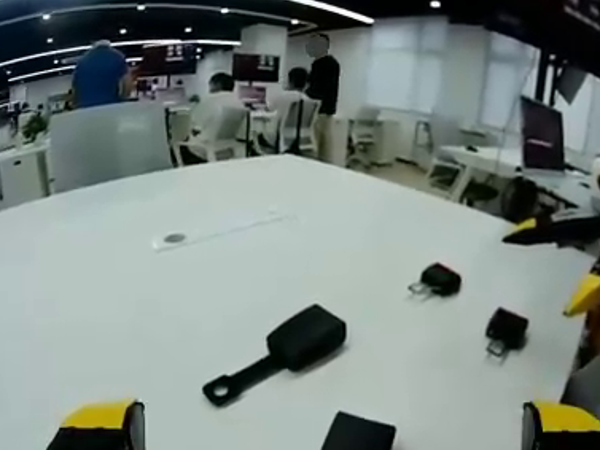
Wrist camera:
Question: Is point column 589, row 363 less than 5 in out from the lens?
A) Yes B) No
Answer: B) No

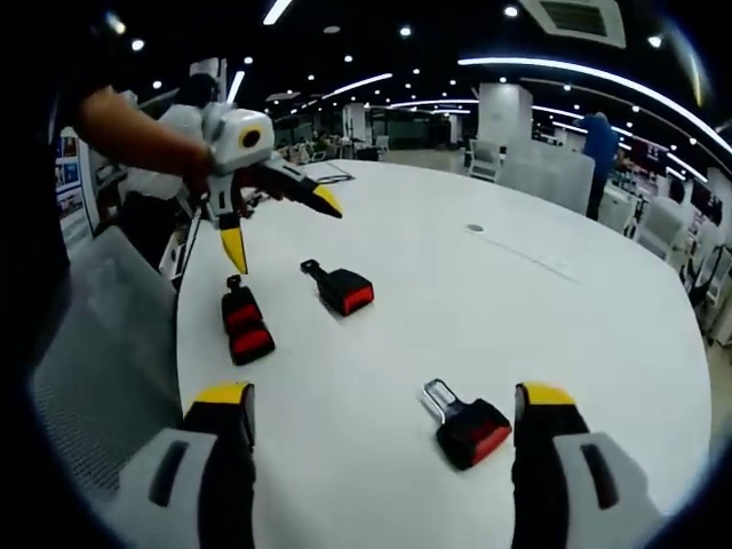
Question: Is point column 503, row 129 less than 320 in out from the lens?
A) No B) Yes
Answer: B) Yes

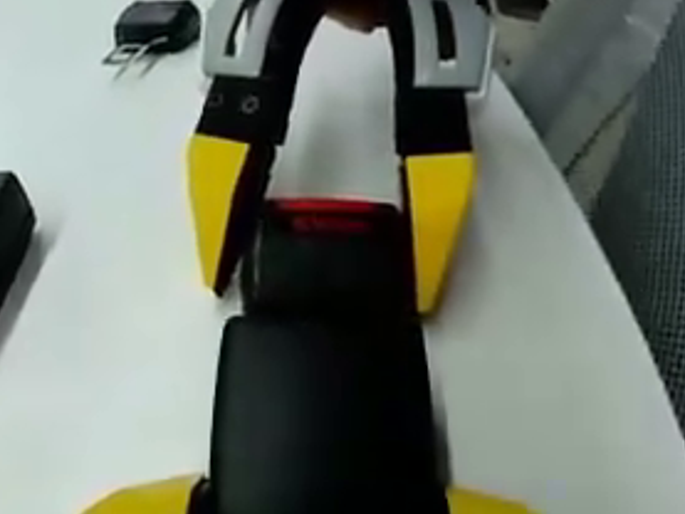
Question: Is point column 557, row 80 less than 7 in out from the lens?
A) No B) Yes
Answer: A) No

